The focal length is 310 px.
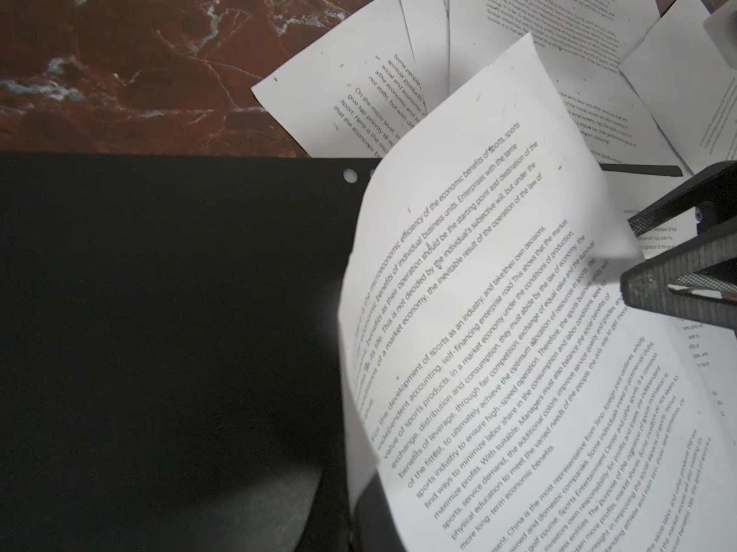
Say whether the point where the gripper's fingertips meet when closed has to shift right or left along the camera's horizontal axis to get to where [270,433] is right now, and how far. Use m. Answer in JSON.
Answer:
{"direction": "left", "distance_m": 0.035}

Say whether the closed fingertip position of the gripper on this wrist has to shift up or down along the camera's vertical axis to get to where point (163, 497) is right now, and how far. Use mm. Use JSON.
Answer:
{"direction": "down", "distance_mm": 26}

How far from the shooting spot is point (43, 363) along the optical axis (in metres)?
0.104

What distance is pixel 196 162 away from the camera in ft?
0.447

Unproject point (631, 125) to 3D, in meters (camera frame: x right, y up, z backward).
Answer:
(0.214, 0.115, -0.265)

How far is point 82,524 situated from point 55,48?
0.581 feet

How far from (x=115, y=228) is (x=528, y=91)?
0.640ft

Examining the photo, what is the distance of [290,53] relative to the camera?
0.166 meters

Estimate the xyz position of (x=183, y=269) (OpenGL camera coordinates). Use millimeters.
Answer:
(-78, 3, -126)

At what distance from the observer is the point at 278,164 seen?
0.491 ft

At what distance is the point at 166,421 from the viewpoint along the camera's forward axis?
0.114 meters

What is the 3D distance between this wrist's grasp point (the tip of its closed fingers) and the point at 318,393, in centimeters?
4.5

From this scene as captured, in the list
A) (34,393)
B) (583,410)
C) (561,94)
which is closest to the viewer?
(34,393)

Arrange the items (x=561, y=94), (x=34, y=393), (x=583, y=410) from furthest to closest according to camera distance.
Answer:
(x=561, y=94)
(x=583, y=410)
(x=34, y=393)

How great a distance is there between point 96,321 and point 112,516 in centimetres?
6.5

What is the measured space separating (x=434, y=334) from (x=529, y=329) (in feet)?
0.165

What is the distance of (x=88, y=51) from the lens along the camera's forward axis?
0.130 metres

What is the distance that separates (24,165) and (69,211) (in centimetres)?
2.3

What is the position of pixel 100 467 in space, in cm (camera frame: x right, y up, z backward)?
(-9.6, -6.4, -10.5)

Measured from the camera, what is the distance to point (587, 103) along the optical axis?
24.9 centimetres

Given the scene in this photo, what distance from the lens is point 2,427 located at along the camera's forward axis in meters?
0.098

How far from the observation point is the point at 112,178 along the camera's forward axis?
4.84 inches

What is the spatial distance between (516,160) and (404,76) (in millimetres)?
86

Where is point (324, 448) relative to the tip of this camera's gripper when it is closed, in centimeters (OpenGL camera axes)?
(-1.3, -1.9, -3.9)

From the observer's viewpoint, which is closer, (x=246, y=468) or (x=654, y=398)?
(x=246, y=468)

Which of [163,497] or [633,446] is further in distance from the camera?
[633,446]

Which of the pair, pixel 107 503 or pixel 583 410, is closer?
pixel 107 503
